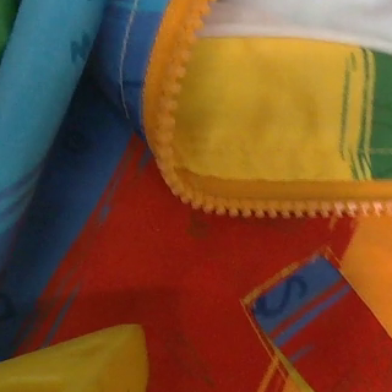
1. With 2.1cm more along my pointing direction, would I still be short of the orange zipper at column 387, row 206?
Yes.
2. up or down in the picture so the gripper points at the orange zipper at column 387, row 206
up
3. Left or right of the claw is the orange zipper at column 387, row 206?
right
